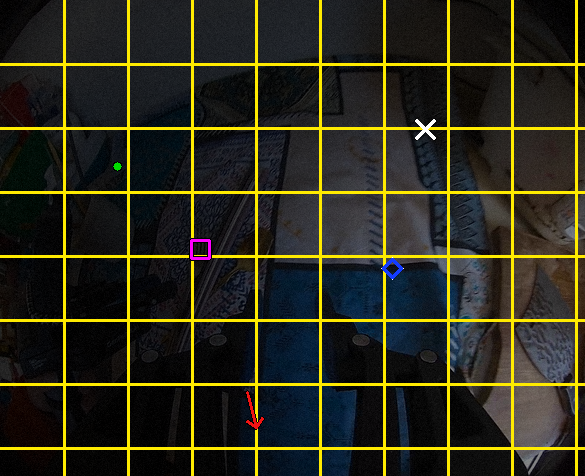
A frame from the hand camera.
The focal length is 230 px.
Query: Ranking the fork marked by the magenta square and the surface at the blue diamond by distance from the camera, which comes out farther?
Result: fork marked by the magenta square
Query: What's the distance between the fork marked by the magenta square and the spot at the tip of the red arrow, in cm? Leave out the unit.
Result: 20.5
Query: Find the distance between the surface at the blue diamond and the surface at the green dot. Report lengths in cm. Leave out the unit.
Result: 48.3
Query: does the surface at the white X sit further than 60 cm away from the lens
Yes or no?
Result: no
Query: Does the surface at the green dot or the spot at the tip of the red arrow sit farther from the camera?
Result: surface at the green dot
